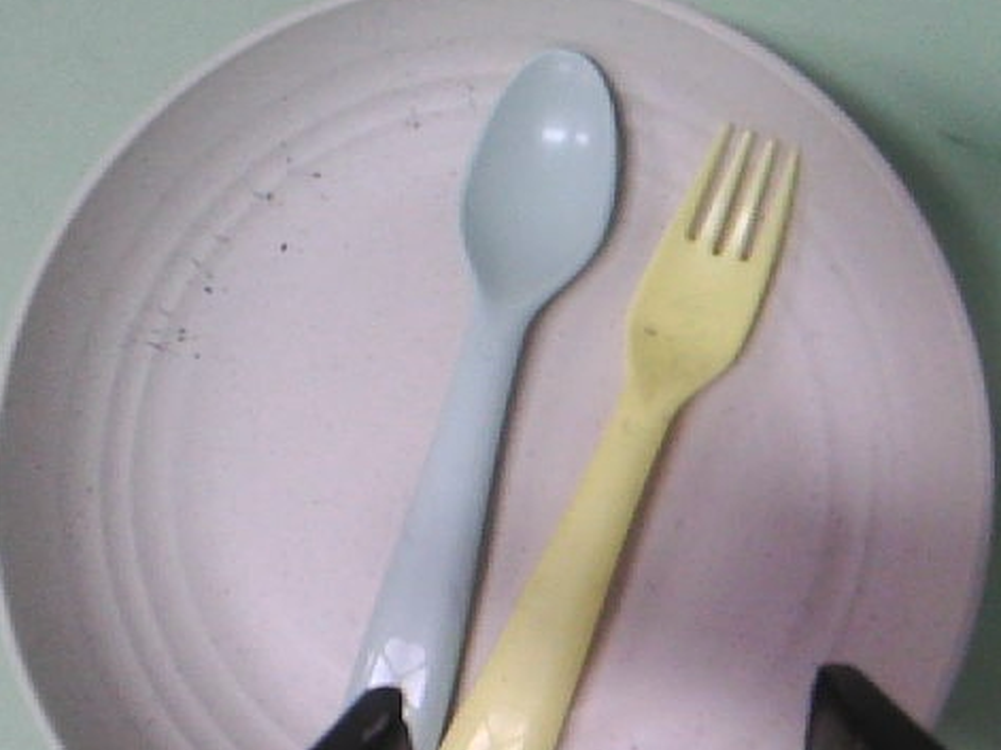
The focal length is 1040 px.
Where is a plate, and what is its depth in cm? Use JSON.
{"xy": [234, 347], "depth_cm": 23.5}
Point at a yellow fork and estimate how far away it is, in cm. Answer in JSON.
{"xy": [702, 292], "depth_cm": 22.1}
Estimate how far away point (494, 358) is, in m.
0.222
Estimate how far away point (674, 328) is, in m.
0.221
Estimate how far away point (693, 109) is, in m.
0.220
